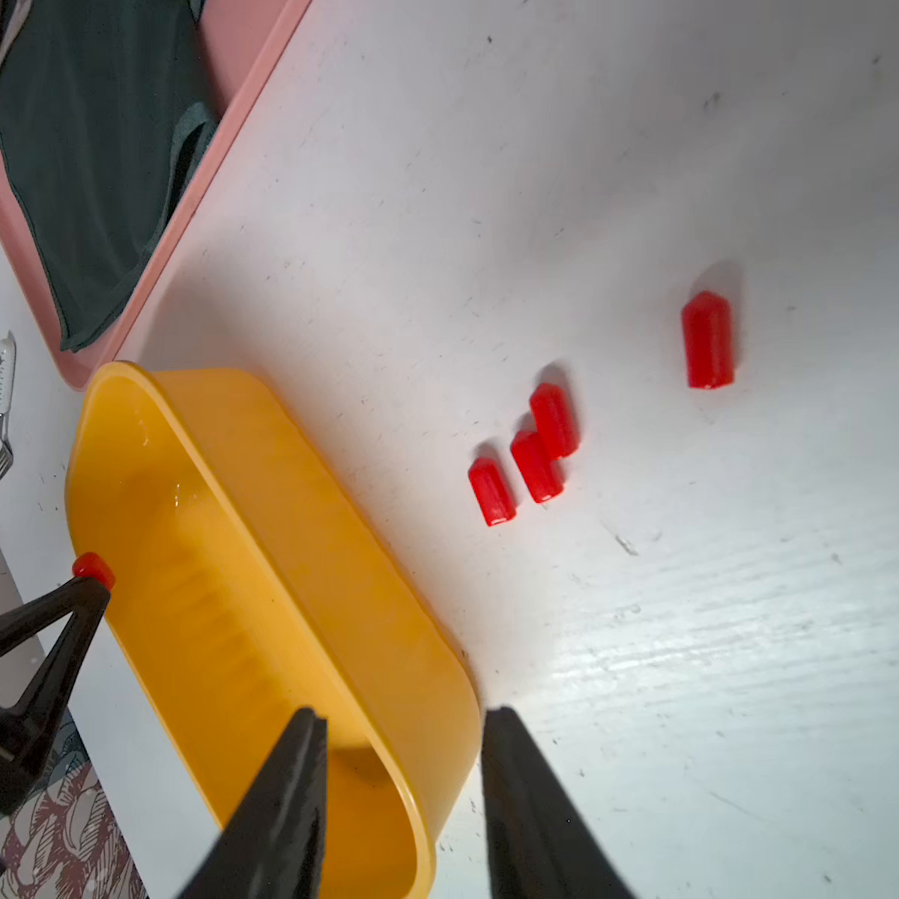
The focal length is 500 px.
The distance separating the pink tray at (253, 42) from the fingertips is 24.7 centimetres.
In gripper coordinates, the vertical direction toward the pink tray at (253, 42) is up.
